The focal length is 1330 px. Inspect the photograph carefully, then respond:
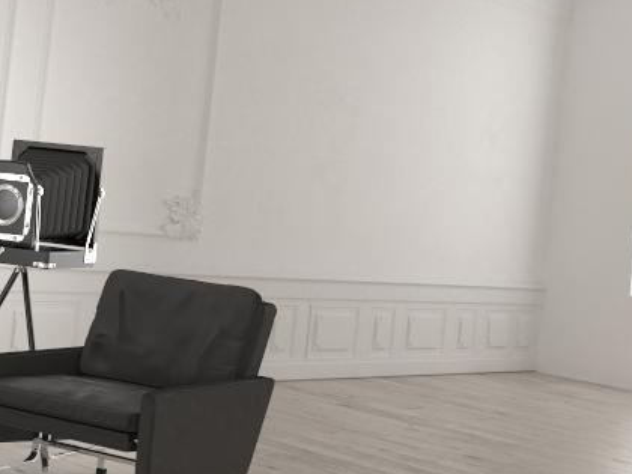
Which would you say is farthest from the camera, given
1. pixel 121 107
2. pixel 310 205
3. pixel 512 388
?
pixel 512 388

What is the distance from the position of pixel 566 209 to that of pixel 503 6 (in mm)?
2044

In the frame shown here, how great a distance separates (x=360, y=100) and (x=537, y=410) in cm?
271

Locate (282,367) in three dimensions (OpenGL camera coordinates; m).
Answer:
(-0.26, -0.97, -10.06)

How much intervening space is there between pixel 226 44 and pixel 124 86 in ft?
3.24

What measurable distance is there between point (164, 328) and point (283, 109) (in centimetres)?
418

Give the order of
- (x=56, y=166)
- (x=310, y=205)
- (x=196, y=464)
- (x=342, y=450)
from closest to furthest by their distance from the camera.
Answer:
(x=196, y=464)
(x=56, y=166)
(x=342, y=450)
(x=310, y=205)

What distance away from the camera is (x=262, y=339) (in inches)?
232

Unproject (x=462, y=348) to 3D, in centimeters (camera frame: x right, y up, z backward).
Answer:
(127, -96, -1181)

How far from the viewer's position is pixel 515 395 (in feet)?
35.5

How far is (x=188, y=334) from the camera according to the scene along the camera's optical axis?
5.85 meters

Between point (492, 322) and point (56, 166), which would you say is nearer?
point (56, 166)

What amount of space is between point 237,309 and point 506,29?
266 inches

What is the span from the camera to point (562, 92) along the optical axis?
12.6m

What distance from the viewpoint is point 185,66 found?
907 cm

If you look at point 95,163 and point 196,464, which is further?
point 95,163

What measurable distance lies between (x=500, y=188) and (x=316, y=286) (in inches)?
100

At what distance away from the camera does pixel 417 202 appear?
11144 millimetres

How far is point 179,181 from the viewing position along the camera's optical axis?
913 cm

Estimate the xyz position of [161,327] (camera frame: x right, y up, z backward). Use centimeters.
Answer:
(-69, -40, -592)

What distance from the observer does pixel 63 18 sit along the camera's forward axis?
8252 mm

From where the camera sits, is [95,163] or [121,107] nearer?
[95,163]

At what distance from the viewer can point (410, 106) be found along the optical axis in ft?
35.9
